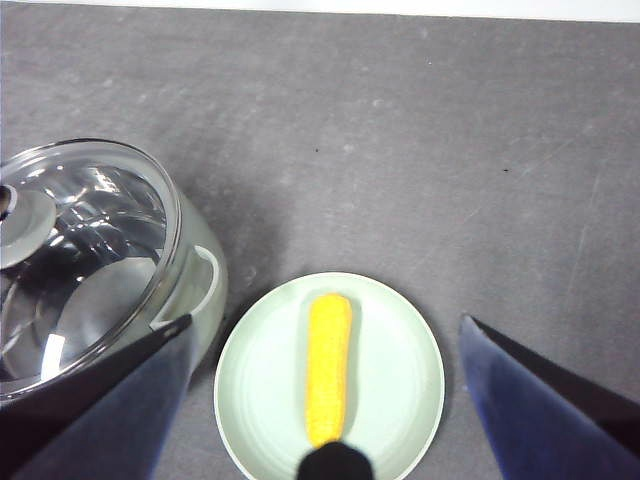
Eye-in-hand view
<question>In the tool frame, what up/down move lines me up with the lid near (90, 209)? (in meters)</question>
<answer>0.06 m down.</answer>
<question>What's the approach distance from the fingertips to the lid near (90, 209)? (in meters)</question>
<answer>Roughly 0.32 m.</answer>
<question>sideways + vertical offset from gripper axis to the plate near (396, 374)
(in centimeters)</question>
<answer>6 cm right, 19 cm down.</answer>
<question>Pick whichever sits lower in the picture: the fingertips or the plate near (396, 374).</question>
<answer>The plate near (396, 374).</answer>
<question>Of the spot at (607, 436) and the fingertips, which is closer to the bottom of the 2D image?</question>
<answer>The spot at (607, 436).</answer>
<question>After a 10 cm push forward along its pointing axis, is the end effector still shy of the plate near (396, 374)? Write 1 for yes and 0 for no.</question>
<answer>1</answer>
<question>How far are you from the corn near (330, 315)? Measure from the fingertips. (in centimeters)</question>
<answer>Roughly 27 cm.</answer>
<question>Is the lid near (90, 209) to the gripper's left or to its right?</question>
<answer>Left.</answer>
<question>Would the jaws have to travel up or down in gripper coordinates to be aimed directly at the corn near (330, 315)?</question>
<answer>Down.</answer>
